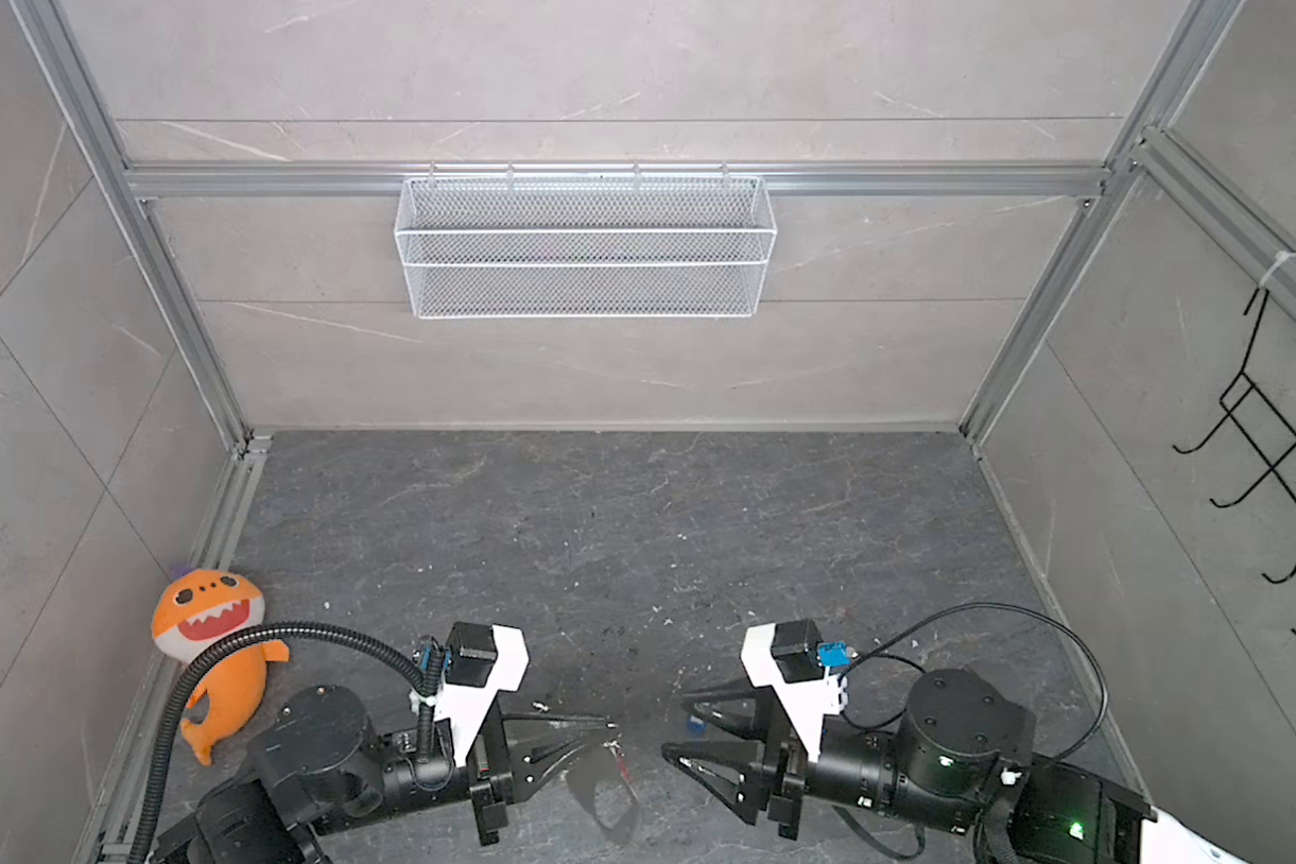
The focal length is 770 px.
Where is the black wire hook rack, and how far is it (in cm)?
(1288, 460), 73.3 cm
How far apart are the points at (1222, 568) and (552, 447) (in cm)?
83.6
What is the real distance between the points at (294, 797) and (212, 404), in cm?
89.1
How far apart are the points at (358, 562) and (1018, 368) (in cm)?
99.9
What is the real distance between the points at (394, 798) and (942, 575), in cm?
84.1
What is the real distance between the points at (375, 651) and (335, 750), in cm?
6.1
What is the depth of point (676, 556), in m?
1.077
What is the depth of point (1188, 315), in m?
0.867
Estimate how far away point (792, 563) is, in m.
1.072
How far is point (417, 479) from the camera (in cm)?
116.8
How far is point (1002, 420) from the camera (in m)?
1.220
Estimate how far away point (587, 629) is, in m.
1.008
